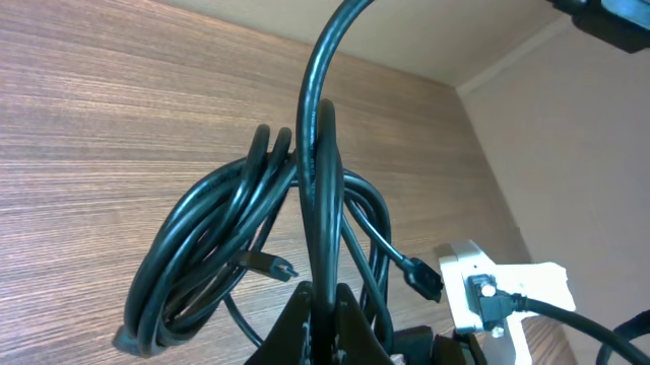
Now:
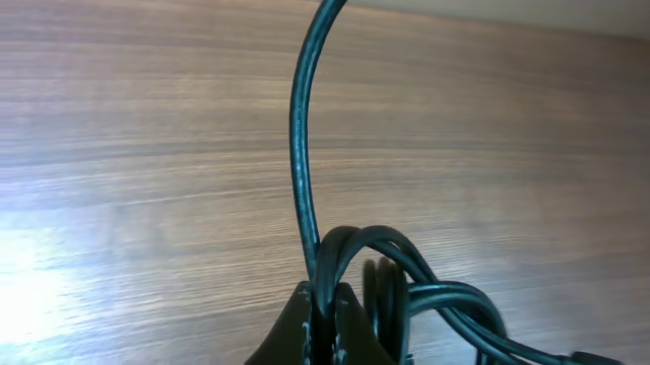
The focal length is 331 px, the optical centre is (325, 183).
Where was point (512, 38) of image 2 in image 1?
[348, 68]
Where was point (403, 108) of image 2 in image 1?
[242, 123]
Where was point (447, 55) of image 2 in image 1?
[289, 75]
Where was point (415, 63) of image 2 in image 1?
[258, 79]
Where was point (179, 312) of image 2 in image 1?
out of view
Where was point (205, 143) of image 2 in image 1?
out of view
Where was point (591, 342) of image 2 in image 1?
[395, 329]
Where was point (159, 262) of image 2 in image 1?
out of view
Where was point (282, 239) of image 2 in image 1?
[87, 262]
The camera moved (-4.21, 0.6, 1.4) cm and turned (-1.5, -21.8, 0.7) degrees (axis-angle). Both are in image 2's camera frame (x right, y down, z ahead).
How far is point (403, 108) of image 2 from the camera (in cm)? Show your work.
In image 1: (242, 123)
Lens distortion: small
With the camera's turn undone = (242, 123) rotated by (1.5, 21.8, -0.7) degrees = (369, 116)
Parallax in x = 369 − 403 = -34 px
Pixels from centre = 369 − 325 = 44 px
Depth = (focal length × move right − pixels from centre × move ahead) / parallax = (331 × (-4.21) − 44 × 1.4) / (-34) = (-1393.51 − 61.6) / (-34) = -1455.11 / (-34) = 42.8 cm
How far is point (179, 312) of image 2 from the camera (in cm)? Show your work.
In image 1: out of view, so can't triangulate
Depth ≈ 27.2 cm
